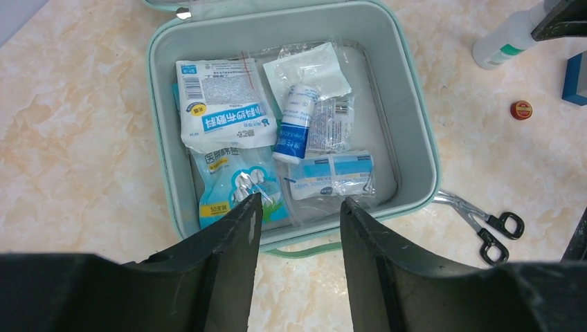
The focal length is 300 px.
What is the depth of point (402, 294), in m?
0.057
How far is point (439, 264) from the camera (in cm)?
6.9
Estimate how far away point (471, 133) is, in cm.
39.2
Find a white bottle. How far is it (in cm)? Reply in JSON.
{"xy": [508, 41], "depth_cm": 35.5}
